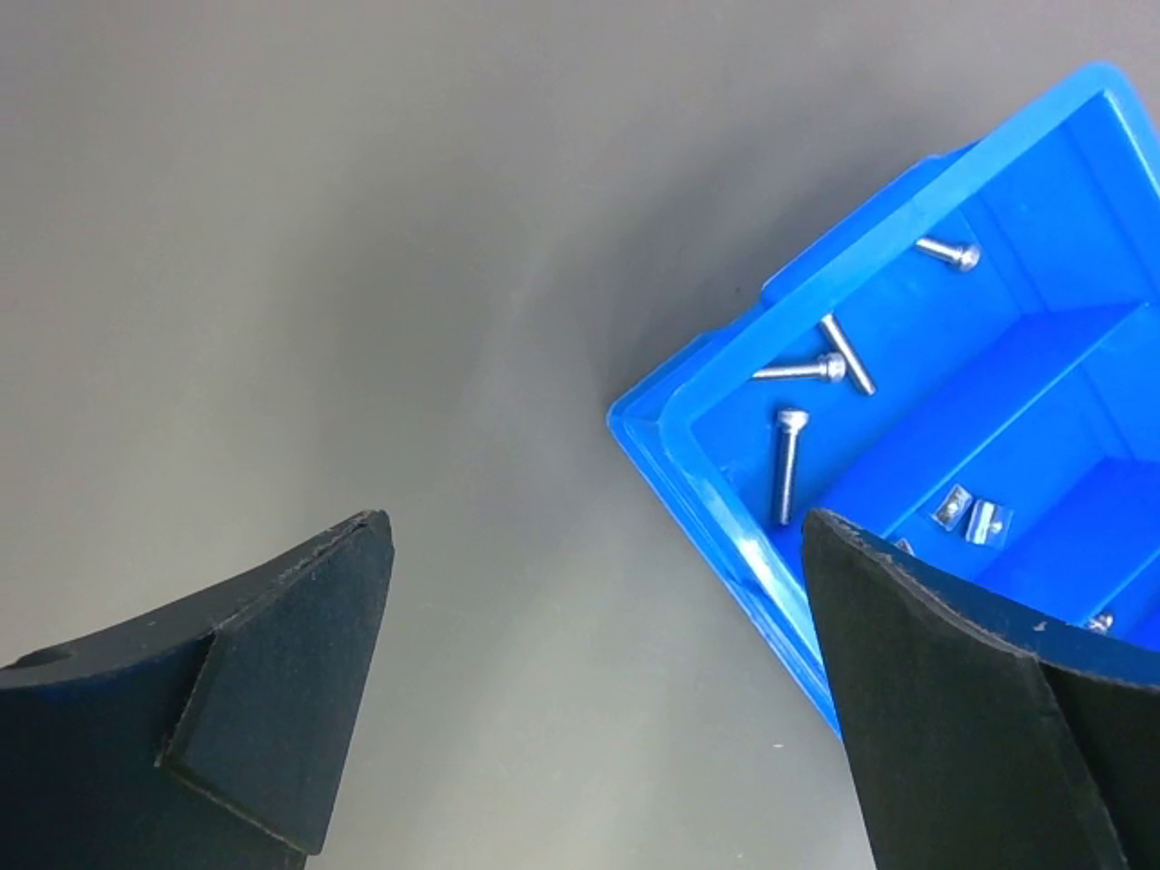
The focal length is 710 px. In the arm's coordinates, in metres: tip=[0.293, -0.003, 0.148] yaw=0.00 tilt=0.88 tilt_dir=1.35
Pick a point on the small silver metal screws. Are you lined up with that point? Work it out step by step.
Small silver metal screws: at (785, 463)
Where the gripper would land, going straight down: (513, 480)
Offset right in the picture ≈ 0.110 m
Offset up in the picture ≈ 0.005 m
Picture right, in the arm's axes = (cos(yaw), sin(yaw)) = (cos(0.00), sin(0.00)) = (1.000, 0.000)
Picture up, in the arm's axes = (-sin(yaw), cos(yaw)) = (0.000, 1.000)
Move = offset right * picture right + offset up * picture up = 0.110 * (1.000, 0.000) + 0.005 * (0.000, 1.000) = (0.110, 0.005) m
Goal = tip + move = (0.293, -0.003) + (0.110, 0.005) = (0.403, 0.002) m
Distance to move = sqrt(0.110^2 + 0.005^2) = 0.110 m
Lined up (within 0.02 m)? 0.110 >= 0.02, so no
